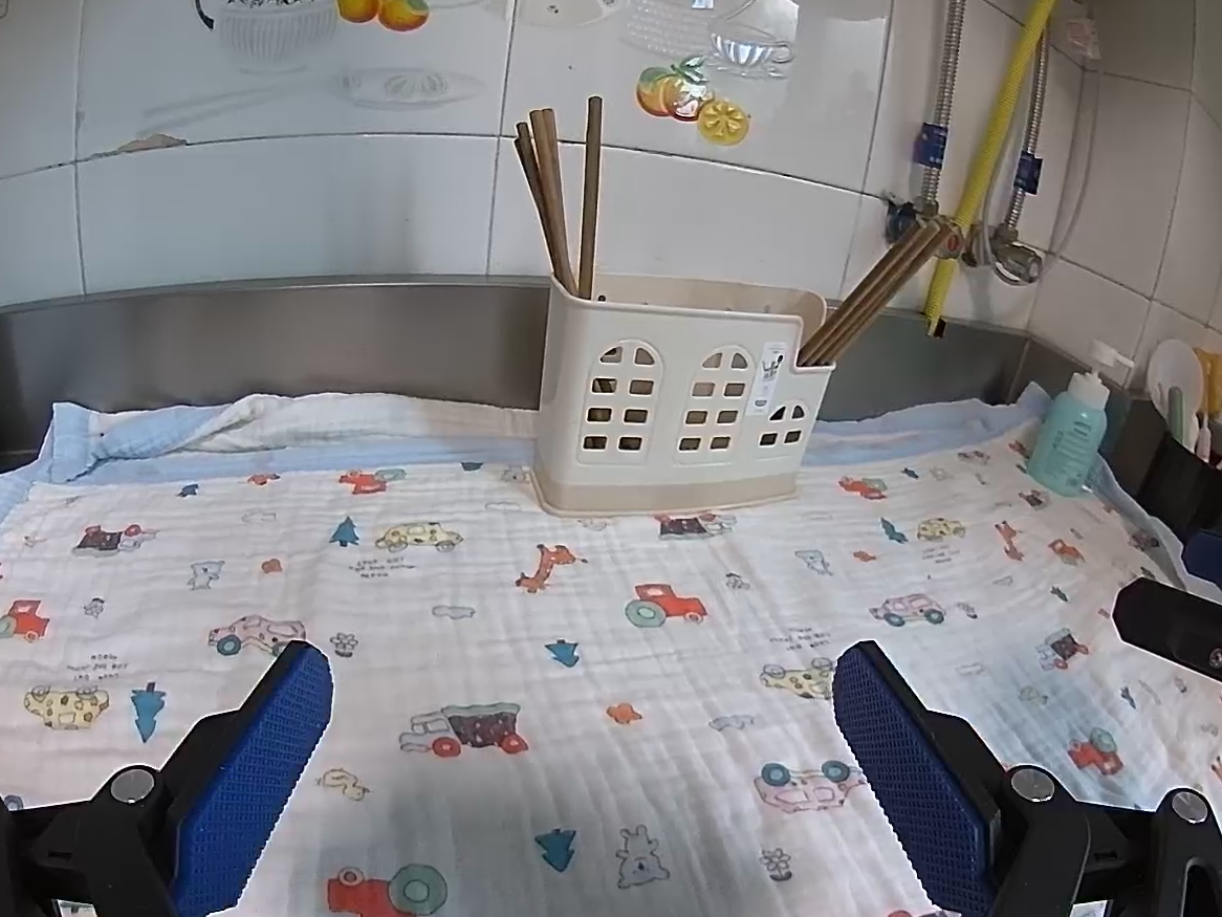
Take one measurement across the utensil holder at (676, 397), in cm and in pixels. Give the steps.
Real size ~ 15.5 cm
Edges: (678, 511), (692, 280)
Size in the image = sqrt((692 - 678)**2 + (511 - 280)**2) = 231 px
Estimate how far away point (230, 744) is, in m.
0.08
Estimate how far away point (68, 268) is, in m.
0.37
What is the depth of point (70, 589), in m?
0.28
